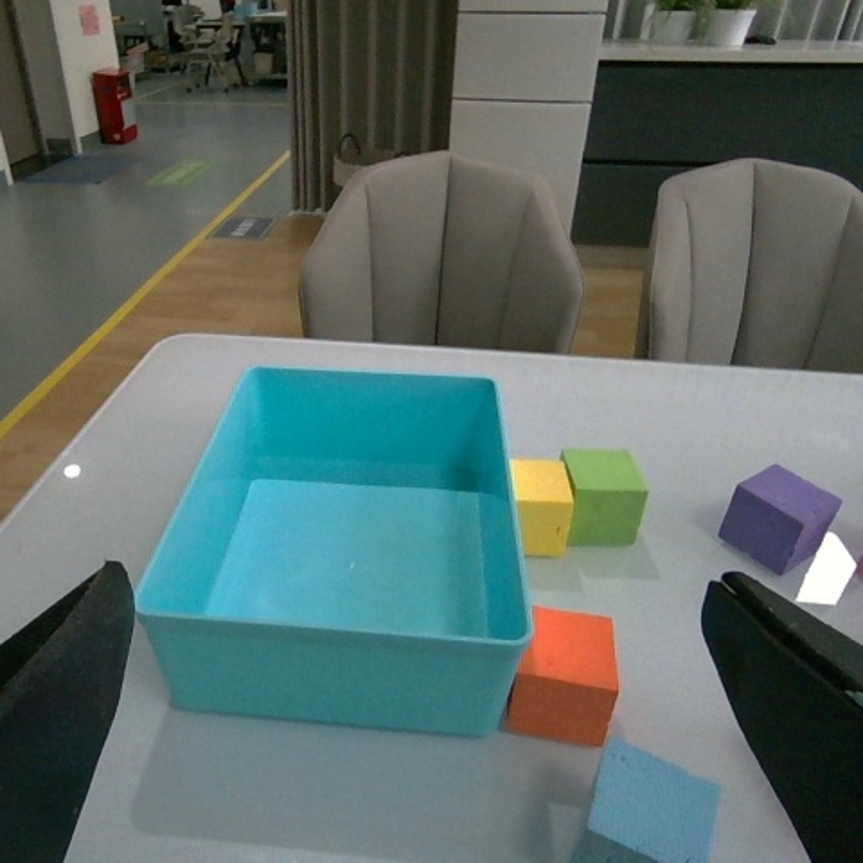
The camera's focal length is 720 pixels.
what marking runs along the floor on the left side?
a long yellow line
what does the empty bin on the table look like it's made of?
plastic, by the look of it
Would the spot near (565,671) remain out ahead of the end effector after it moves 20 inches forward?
no
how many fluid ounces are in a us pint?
16 fluid ounces
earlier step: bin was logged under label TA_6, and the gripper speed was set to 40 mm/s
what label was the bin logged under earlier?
it was logged under TA_6.
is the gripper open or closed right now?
it's open, with its two dark fingers spread wide apart.
